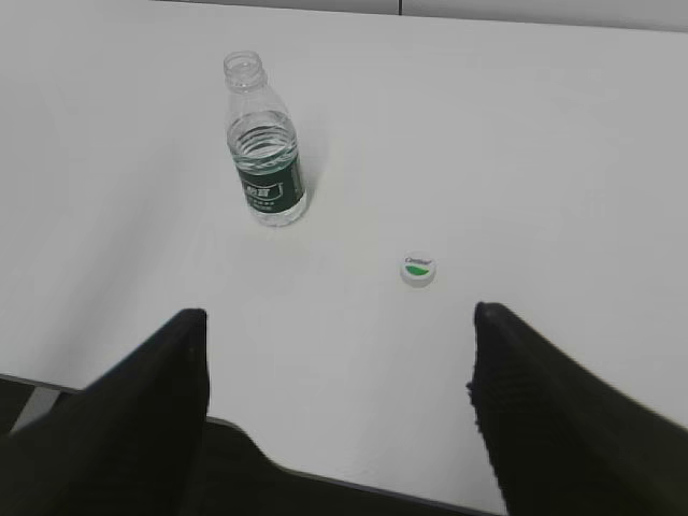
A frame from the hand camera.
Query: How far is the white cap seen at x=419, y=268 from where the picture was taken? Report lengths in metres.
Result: 0.48 metres, roughly.
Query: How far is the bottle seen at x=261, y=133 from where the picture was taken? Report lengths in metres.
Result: 0.45 metres, roughly.
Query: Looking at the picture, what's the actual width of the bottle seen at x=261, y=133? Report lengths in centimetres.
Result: Best guess: 6 centimetres.
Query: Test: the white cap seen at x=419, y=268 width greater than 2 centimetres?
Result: Yes.
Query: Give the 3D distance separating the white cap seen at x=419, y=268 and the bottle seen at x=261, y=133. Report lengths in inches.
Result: Close to 7 inches.
